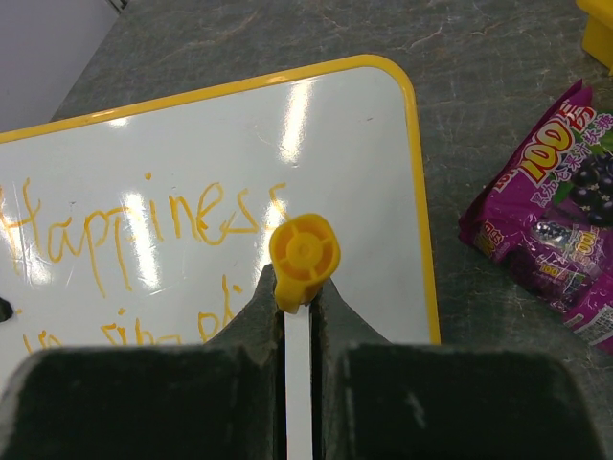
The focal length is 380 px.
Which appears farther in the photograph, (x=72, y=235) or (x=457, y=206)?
(x=457, y=206)

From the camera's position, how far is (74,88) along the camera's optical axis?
0.66 metres

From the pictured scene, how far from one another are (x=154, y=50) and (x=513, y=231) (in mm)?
611

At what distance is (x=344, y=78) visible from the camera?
19.2 cm

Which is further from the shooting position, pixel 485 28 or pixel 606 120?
pixel 485 28

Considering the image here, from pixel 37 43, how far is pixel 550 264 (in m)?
0.85

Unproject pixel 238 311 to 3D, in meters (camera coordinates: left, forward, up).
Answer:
(0.042, 0.234, -0.051)

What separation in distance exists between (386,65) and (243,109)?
79 millimetres

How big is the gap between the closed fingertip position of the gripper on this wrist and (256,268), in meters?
0.08

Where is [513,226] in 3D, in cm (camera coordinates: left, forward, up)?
(-13.4, 23.8, 0.3)

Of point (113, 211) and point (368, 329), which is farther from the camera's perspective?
point (113, 211)

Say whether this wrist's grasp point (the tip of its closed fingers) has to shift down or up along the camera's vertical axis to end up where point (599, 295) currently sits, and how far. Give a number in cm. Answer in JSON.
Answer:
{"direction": "down", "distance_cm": 1.9}

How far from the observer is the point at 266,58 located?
0.50 metres

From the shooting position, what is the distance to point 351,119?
19.5cm

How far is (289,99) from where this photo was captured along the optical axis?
0.659ft

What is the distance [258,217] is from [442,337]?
177 millimetres

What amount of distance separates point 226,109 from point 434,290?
6.04 inches

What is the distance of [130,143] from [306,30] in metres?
0.36

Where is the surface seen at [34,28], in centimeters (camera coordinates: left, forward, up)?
(48.1, 65.8, 35.9)

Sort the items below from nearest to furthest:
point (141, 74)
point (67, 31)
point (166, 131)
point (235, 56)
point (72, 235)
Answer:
1. point (166, 131)
2. point (72, 235)
3. point (235, 56)
4. point (141, 74)
5. point (67, 31)

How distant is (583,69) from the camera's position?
33.2cm

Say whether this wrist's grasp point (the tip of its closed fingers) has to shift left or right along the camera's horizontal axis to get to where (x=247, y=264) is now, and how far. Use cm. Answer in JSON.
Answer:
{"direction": "left", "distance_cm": 3.2}

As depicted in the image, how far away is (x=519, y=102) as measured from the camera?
342mm

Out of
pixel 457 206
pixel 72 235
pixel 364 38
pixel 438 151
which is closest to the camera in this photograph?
pixel 72 235

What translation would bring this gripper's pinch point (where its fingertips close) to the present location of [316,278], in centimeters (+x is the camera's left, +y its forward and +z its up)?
(-0.5, -7.3, 0.9)

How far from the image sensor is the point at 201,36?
0.58 m

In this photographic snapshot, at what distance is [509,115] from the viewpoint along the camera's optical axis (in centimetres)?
34.1
